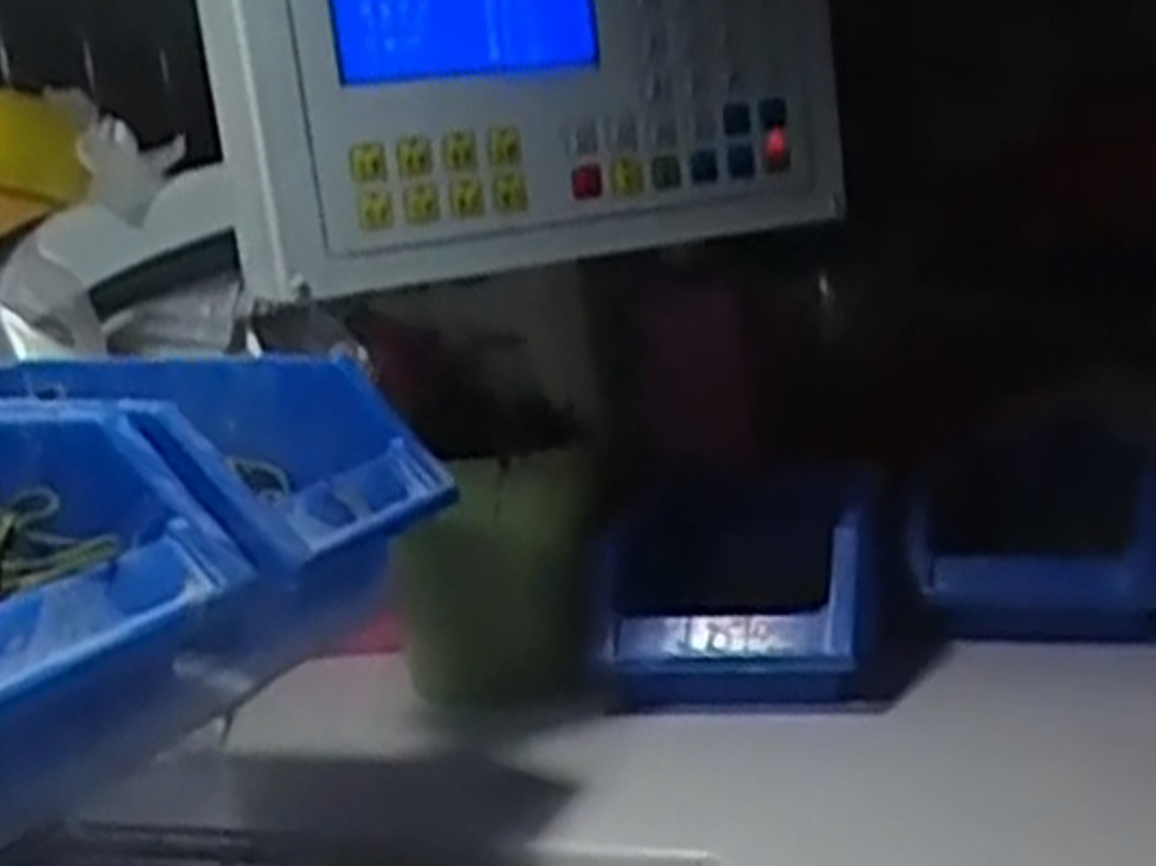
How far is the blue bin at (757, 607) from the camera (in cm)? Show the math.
Endpoints: (611, 593), (878, 593)
Real size ≈ 12.8 cm
Apparent size = 878 − 611 = 267 px
Focal length ≈ 1610 px
Depth = focal length × real size ÷ apparent size = 1610 × 12.8 ÷ 267 = 77.2 cm
